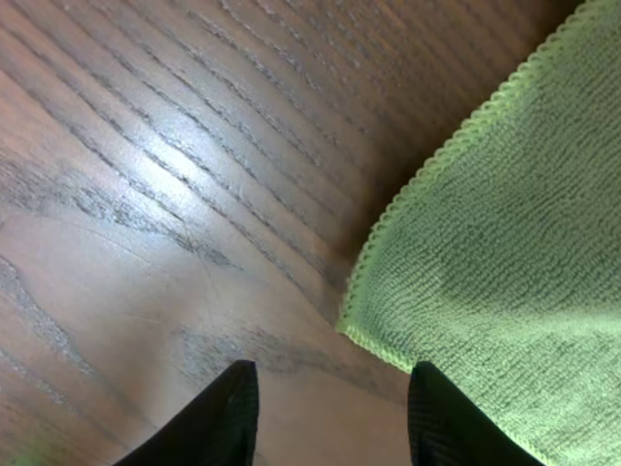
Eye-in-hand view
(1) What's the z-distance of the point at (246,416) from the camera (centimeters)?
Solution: It's 8.7 cm away.
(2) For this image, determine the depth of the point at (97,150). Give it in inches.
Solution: Looks like 4.7 in.
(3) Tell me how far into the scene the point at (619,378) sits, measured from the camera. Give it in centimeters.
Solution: Its depth is about 12.7 cm.
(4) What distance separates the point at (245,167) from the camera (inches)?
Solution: 4.6 in or so.
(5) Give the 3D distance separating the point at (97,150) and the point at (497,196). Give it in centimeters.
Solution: Roughly 11.1 cm.
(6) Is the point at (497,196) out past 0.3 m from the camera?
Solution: no
